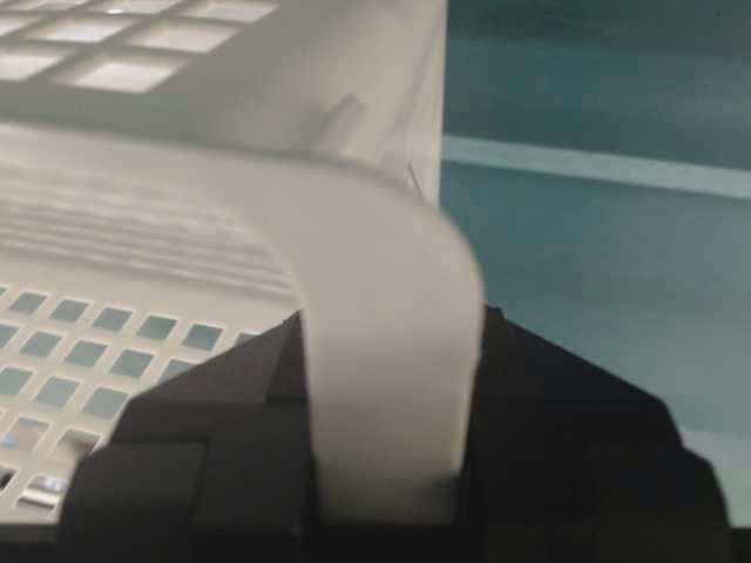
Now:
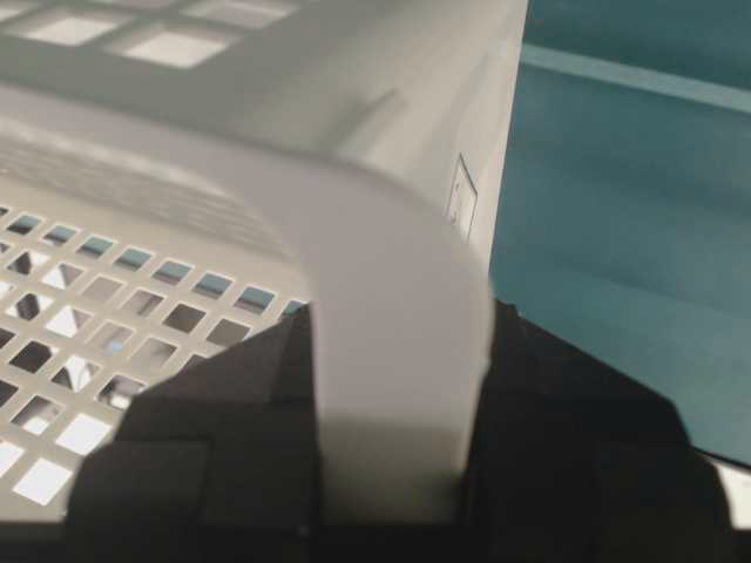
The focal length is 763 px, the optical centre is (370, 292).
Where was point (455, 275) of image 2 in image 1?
moved
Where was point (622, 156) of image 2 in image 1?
[500, 253]
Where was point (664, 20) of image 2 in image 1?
[522, 74]
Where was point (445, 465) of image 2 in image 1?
moved
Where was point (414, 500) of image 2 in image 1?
moved
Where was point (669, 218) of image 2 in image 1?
[577, 322]
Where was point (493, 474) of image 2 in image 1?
on the gripper
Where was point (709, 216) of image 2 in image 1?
[629, 315]
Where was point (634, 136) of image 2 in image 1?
[510, 228]
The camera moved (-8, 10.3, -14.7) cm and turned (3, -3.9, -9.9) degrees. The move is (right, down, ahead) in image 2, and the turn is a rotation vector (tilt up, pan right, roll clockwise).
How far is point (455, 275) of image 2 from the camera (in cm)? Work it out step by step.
Same point in image 1: it moved, so can't triangulate
Depth by eye ≈ 8.2 cm
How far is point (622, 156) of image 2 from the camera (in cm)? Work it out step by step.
Same point in image 1: (500, 253)
Lens distortion: small
Corrected for the turn = (500, 253) rotated by (-3, 3.9, 9.9) degrees = (555, 320)
Disparity in y = 320 − 156 = 164 px
Pixels from centre = 320 − 292 = 28 px
Depth = (focal length × move down − pixels from centre × move ahead) ÷ disparity = (763 × 10.3 − 28 × (-14.7)) ÷ 164 = (7858.9 − (-411.6)) ÷ 164 = 8270.5 ÷ 164 = 50.4 cm
